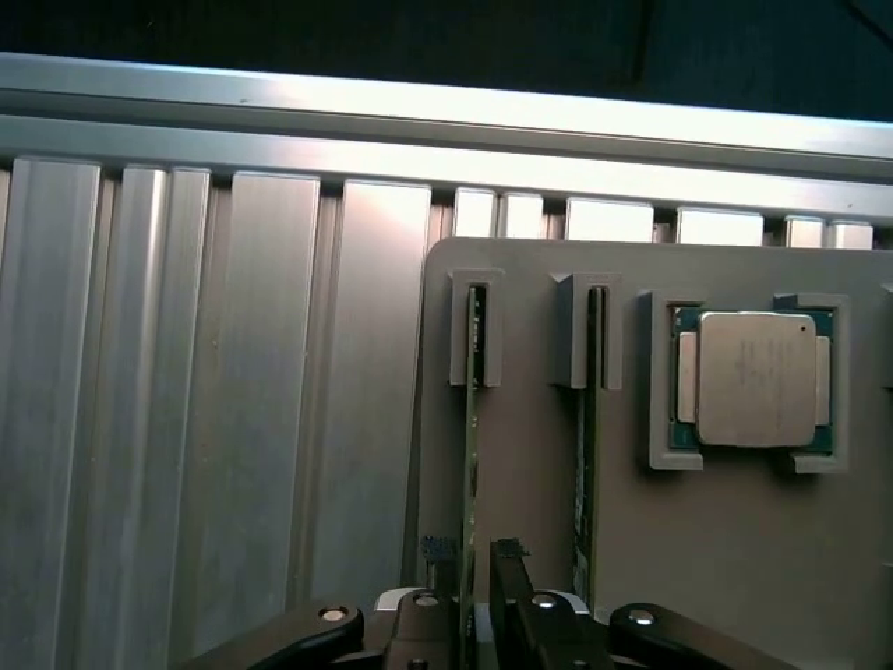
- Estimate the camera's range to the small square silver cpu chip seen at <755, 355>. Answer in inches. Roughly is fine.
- Approx. 7 inches
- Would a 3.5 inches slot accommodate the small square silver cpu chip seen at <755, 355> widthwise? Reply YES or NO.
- YES
